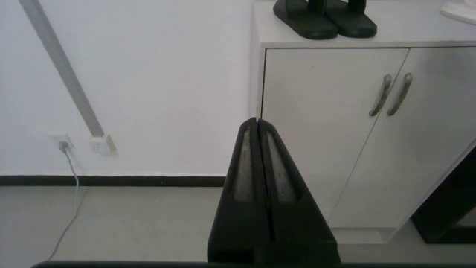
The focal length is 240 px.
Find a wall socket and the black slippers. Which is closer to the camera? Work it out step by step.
Wall socket: pixel (59, 139), depth ≈ 93.9 cm
Black slippers: pixel (323, 15), depth ≈ 48.9 cm
Depths: 48.9 < 93.9
Closer: black slippers
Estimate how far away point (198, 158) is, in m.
1.017
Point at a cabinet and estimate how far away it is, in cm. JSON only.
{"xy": [320, 134], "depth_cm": 55.2}
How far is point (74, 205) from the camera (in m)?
1.052
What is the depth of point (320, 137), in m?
0.558
